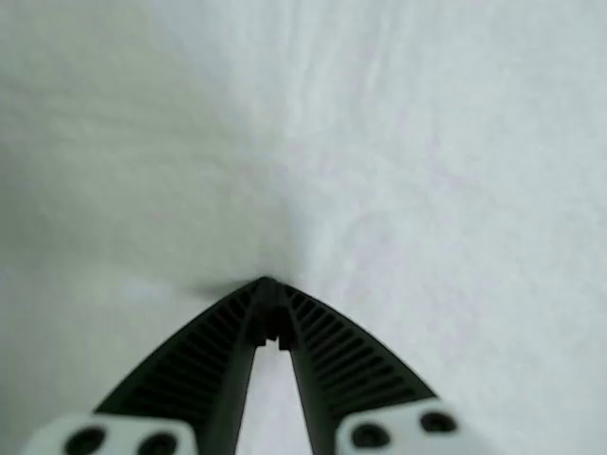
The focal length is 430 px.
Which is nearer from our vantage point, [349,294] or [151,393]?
[151,393]

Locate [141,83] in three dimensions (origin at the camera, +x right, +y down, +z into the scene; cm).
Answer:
(-4.3, -3.9, 11.5)

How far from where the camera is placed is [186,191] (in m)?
0.127

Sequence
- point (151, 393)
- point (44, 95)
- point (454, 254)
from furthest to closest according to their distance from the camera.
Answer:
point (454, 254) → point (44, 95) → point (151, 393)

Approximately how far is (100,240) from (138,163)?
0.089 feet

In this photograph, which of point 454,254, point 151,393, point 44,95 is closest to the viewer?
point 151,393

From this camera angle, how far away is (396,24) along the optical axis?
12.5 centimetres

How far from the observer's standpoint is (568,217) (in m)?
0.157

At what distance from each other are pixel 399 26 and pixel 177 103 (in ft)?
0.221

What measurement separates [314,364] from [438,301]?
0.085 m

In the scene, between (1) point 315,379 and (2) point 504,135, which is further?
(2) point 504,135

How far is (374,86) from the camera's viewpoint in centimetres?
13.0

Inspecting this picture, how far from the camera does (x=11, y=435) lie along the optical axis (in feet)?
0.475

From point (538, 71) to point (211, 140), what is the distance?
0.104 metres

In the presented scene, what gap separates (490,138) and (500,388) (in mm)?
109

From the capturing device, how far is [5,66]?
110 millimetres

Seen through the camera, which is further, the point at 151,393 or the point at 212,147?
the point at 212,147

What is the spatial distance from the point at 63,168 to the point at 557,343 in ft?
0.634

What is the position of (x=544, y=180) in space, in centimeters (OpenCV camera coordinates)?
(8.4, -1.7, 15.0)

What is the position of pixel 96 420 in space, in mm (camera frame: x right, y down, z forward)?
(-35, 32, 73)

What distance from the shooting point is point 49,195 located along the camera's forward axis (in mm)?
124

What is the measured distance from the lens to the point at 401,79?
0.131m

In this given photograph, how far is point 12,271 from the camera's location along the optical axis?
0.415 feet
